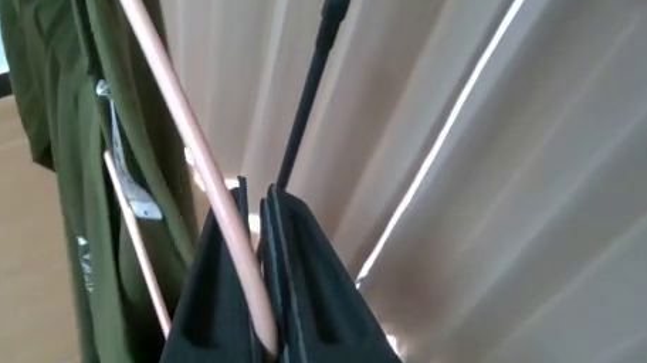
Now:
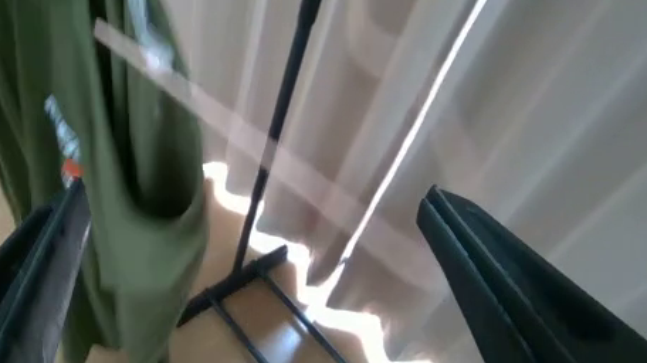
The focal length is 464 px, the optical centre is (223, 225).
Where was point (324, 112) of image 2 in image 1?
[339, 136]
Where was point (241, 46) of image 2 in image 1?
[258, 69]
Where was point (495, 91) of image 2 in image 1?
[513, 120]
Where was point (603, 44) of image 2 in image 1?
[623, 77]
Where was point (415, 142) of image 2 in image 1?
[431, 168]
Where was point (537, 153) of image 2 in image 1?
[555, 183]
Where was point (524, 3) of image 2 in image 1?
[542, 35]
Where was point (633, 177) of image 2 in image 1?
out of view
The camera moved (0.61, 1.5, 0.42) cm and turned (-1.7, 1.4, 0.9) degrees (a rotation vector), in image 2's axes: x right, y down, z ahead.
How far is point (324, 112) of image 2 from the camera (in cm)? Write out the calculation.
In image 1: (339, 136)
Lens distortion: small
Without the rotation = (339, 136) rotated by (1.7, -1.4, -0.9) degrees = (326, 120)
Disparity in y = 120 - 112 = 8 px, too small to triangulate
Depth by eye ≈ 85.5 cm
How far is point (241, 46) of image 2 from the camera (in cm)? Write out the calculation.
In image 1: (258, 69)
Lens distortion: small
Without the rotation = (258, 69) rotated by (1.7, -1.4, -0.9) degrees = (244, 53)
Disparity in y = 53 - 46 = 7 px, too small to triangulate
Depth by eye ≈ 95.1 cm
